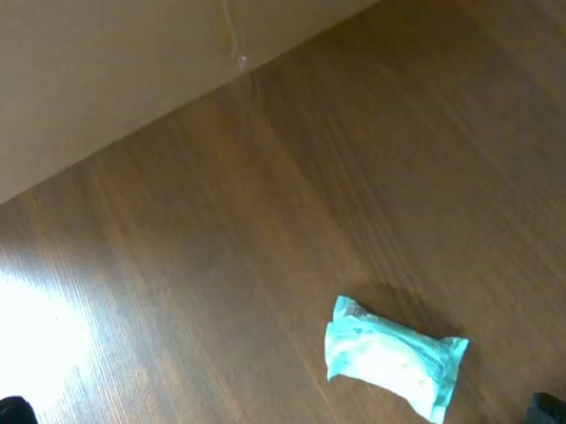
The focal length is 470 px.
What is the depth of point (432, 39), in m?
0.544
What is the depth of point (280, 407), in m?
0.420
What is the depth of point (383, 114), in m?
0.515
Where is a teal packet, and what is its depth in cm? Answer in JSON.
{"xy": [382, 354], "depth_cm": 39.0}
